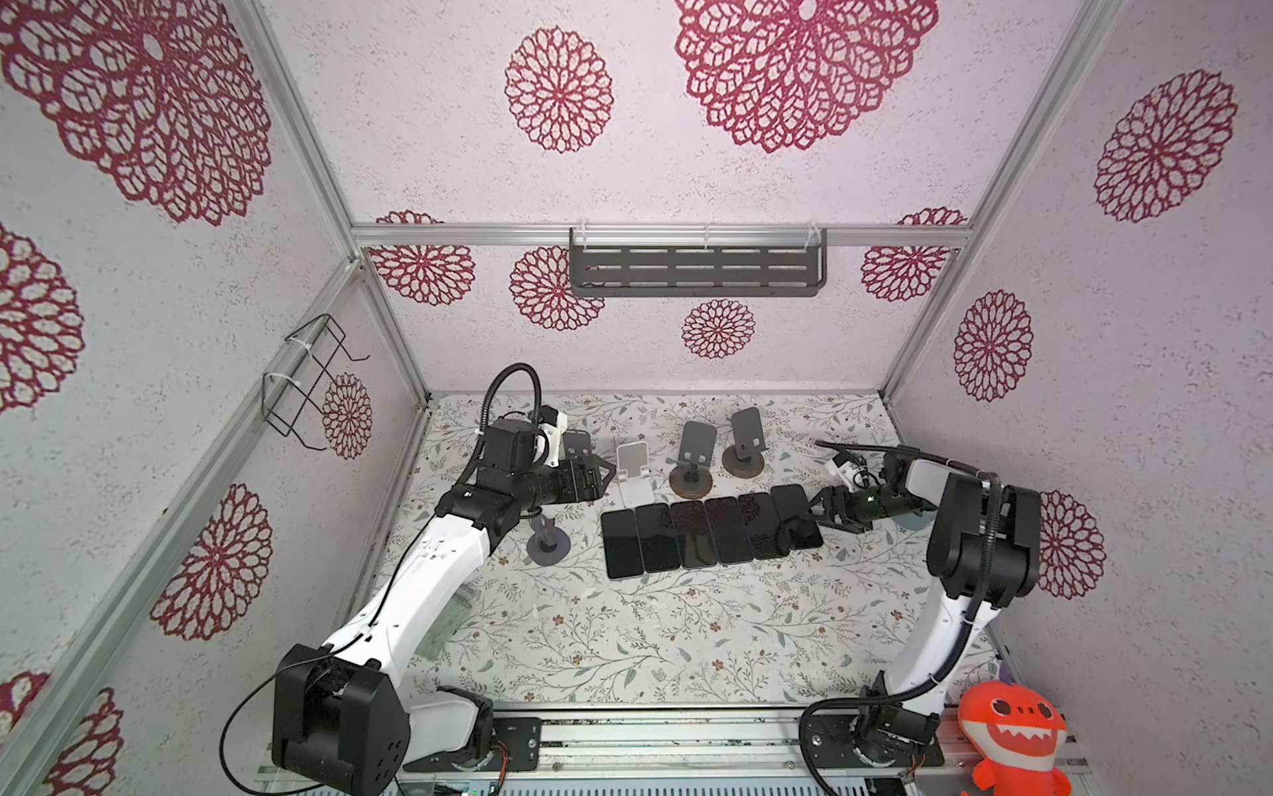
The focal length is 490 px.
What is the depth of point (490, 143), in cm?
84.3
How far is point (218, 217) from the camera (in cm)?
66.4
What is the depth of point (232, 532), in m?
0.693
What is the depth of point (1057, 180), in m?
0.791
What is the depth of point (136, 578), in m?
0.535
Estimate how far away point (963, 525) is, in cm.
56.1
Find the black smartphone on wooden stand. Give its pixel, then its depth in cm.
(656, 530), 100.0 cm
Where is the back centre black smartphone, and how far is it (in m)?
(626, 561), 0.948 m
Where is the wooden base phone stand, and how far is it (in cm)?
(691, 478), 106.1 cm
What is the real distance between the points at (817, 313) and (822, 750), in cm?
85.4
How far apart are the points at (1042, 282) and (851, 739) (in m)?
0.801
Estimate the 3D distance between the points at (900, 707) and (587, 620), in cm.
49.4
